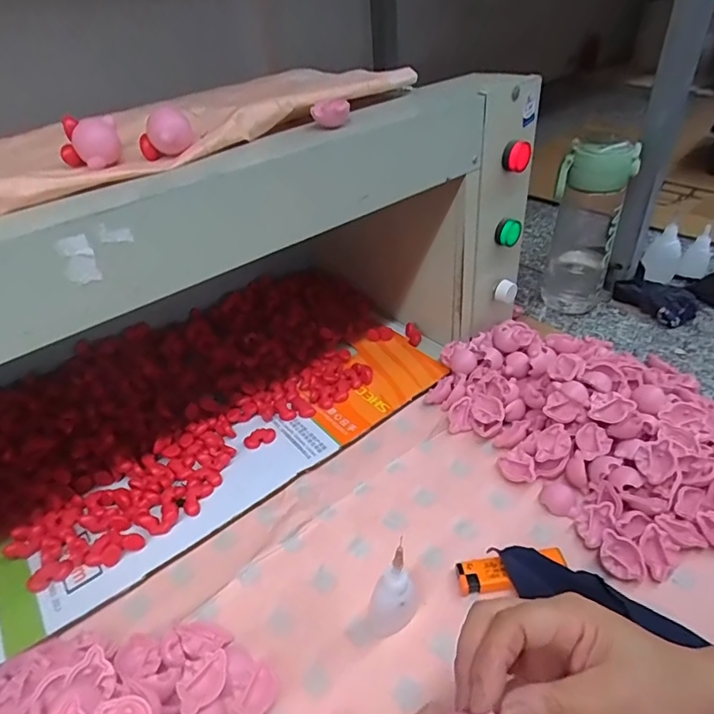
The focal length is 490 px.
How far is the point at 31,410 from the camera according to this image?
50.0 cm

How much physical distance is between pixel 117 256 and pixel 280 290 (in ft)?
1.242

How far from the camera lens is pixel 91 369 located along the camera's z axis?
53.1 centimetres

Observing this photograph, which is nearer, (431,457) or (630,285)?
(431,457)

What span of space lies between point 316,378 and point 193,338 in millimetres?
168

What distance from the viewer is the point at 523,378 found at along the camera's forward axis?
50.3cm

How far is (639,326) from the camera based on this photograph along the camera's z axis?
59.5 centimetres

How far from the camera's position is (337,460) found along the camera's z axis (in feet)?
1.510

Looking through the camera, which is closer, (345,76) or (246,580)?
(246,580)

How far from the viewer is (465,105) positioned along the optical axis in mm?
404

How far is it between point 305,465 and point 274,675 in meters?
0.169

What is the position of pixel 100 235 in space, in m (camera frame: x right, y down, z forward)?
(-0.139, -0.066, 0.264)

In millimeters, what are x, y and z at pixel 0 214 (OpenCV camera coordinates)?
(-198, -79, 270)

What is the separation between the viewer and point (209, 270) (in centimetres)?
31.5

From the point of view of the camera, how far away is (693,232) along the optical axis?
2.517 ft

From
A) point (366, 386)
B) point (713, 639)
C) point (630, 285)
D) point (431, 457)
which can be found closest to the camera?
point (713, 639)

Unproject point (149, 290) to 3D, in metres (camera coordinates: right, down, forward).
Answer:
(-0.125, -0.040, 0.293)

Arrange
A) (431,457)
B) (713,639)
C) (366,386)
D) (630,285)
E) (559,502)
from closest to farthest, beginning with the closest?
1. (713,639)
2. (559,502)
3. (431,457)
4. (366,386)
5. (630,285)

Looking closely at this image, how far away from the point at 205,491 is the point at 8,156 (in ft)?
1.002

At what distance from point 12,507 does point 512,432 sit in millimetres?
450

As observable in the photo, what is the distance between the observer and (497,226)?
49.7cm

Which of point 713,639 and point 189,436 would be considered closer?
point 713,639

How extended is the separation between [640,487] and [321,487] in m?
0.265
